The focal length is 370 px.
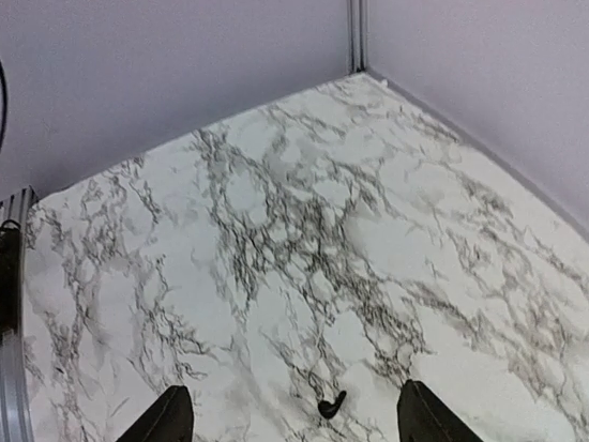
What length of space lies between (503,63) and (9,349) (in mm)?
781

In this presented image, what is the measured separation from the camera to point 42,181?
593mm

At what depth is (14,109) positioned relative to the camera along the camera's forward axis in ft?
1.598

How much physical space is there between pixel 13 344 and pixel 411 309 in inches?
19.34

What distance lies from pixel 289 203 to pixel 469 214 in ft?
0.771

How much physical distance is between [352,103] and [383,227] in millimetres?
291

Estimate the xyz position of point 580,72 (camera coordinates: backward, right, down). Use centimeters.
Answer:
(-33.1, 35.0, -18.1)

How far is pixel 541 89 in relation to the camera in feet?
1.310

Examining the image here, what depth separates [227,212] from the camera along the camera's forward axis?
0.482 meters

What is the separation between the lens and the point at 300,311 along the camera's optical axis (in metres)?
0.375

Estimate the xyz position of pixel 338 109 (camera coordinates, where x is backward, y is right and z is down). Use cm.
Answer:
(-62.3, 7.8, -19.4)

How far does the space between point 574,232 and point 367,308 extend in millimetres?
311

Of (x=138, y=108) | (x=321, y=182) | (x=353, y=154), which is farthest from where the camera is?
(x=138, y=108)

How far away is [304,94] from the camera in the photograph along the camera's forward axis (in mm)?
670

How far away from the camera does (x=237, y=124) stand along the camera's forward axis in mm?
620

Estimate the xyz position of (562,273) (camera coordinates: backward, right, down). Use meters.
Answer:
(-0.362, 0.324, 0.064)

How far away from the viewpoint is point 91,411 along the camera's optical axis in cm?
31.0

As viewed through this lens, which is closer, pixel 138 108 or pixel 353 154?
pixel 353 154

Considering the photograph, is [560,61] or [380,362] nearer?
[380,362]

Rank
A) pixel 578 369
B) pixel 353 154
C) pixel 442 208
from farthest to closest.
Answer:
1. pixel 353 154
2. pixel 442 208
3. pixel 578 369

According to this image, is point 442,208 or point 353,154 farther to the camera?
point 353,154

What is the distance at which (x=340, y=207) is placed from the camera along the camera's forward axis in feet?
1.535

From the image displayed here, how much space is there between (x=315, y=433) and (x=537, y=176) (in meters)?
0.461
